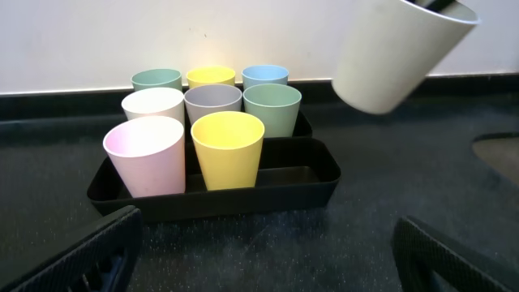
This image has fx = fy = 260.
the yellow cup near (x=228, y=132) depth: 0.30 m.
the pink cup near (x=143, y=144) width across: 0.07 m.
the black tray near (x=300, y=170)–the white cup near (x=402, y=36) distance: 0.21 m.
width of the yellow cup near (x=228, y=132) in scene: 0.06 m.
